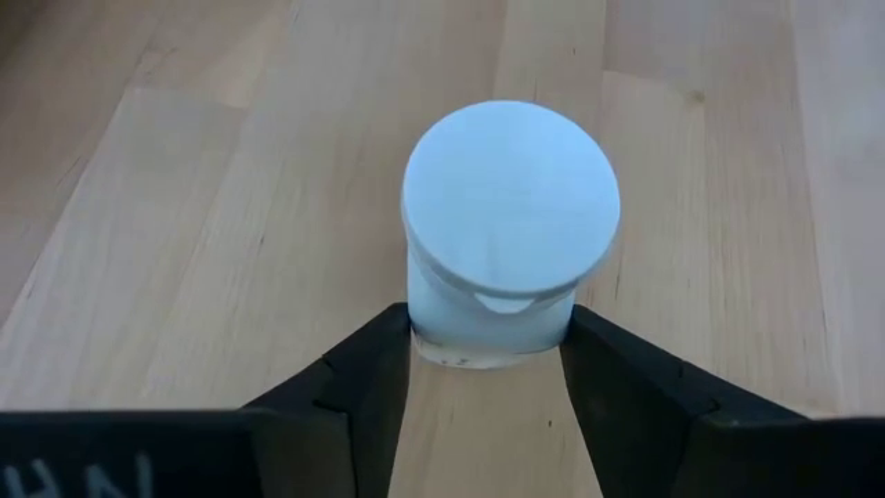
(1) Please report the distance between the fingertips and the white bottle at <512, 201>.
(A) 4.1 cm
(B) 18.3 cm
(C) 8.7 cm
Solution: A
